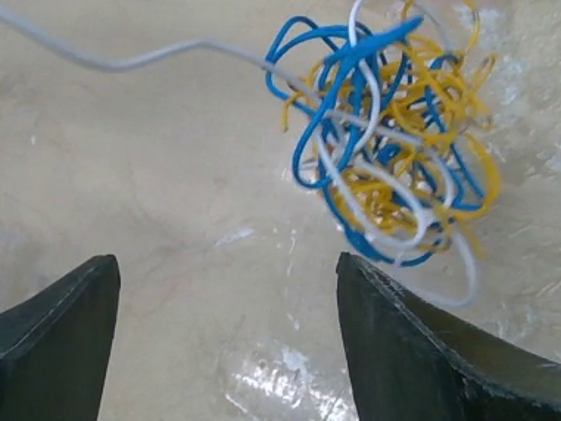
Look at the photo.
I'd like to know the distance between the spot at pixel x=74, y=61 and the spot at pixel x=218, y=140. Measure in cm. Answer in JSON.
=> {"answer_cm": 14.5}
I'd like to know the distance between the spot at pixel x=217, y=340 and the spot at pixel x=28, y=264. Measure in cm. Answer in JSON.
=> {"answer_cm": 16.1}
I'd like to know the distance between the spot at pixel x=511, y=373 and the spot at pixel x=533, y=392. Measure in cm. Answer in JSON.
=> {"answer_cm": 1.4}
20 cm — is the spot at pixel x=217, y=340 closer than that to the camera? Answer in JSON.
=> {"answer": false}
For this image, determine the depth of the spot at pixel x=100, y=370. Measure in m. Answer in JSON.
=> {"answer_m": 0.128}
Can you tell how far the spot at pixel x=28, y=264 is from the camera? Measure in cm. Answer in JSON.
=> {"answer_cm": 36.8}
